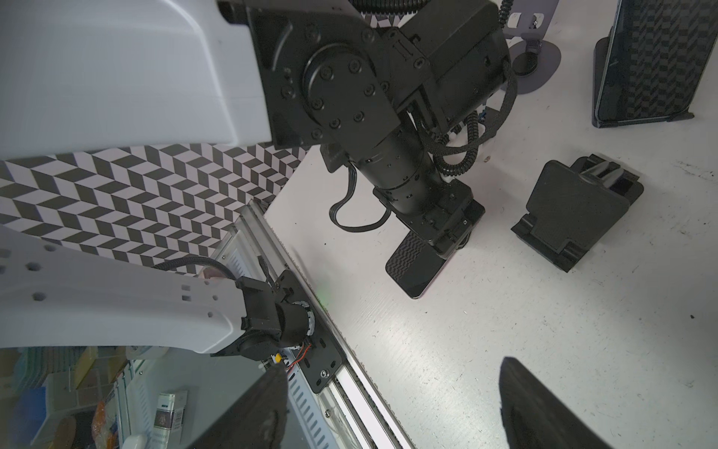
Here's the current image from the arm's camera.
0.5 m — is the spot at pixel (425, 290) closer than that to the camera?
Yes

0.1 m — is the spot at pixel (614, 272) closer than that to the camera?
No

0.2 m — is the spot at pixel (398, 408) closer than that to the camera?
No

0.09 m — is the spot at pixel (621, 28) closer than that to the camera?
No

